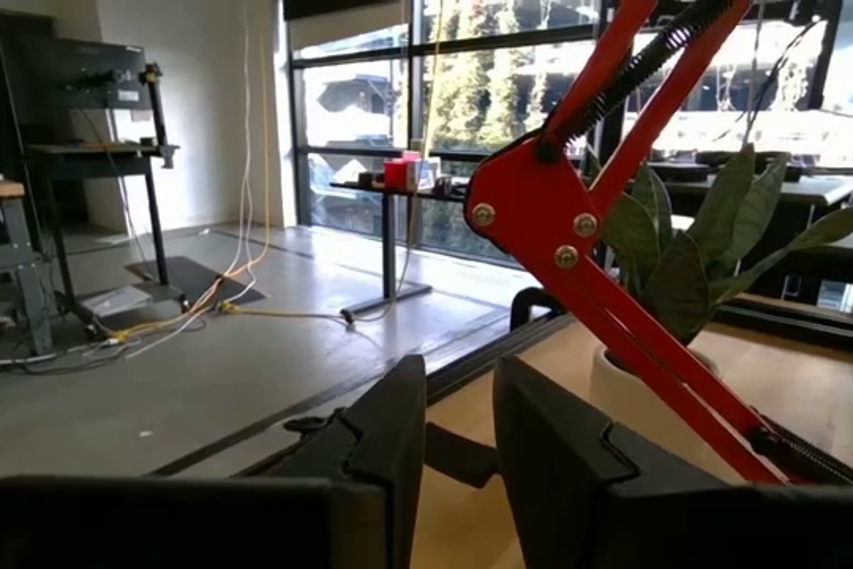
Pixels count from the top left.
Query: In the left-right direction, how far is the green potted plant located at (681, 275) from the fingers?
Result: Right: 172 mm.
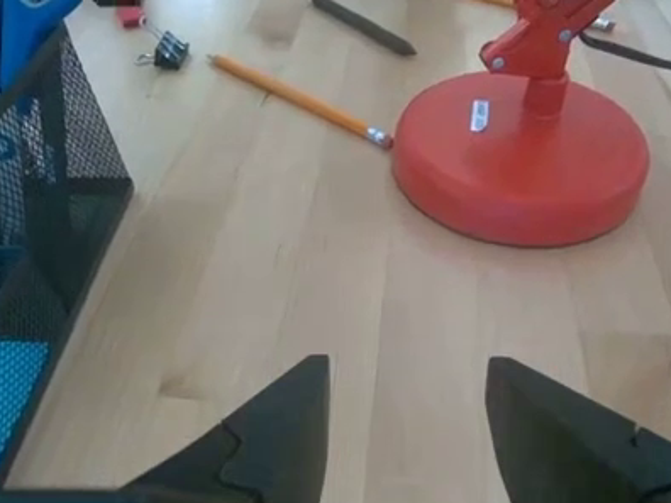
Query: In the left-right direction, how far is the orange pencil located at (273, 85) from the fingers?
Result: Left: 71 mm.
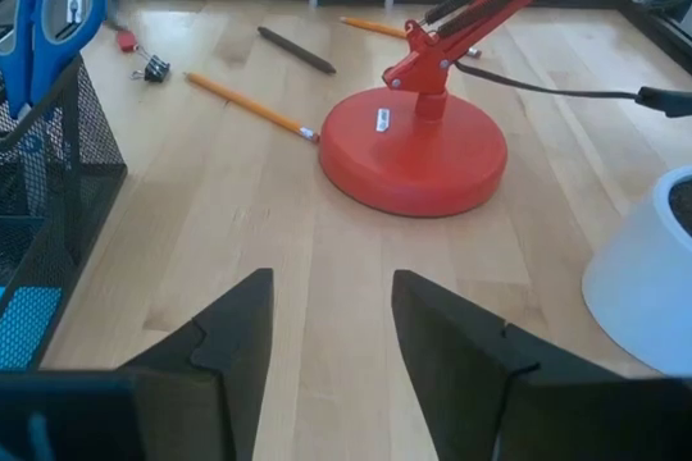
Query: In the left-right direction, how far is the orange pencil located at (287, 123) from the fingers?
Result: Left: 17 mm.
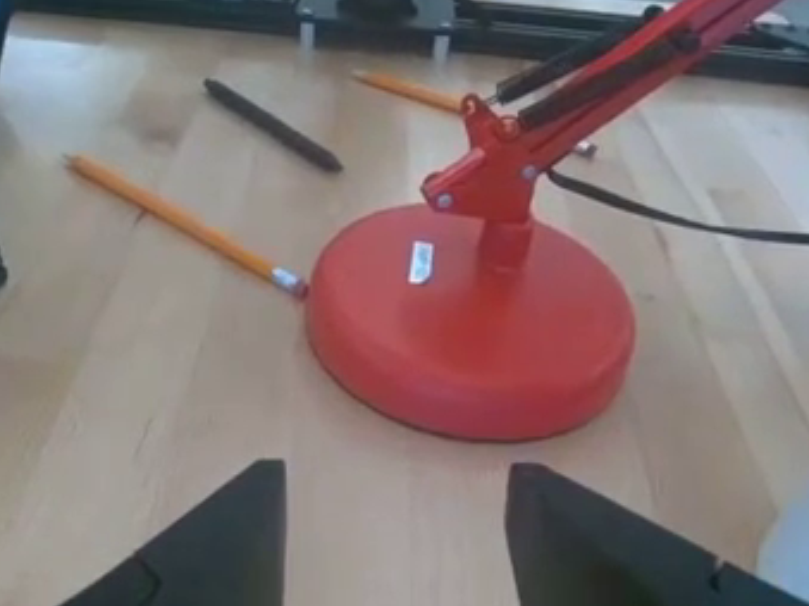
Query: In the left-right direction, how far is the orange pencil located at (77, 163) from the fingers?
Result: Left: 150 mm.
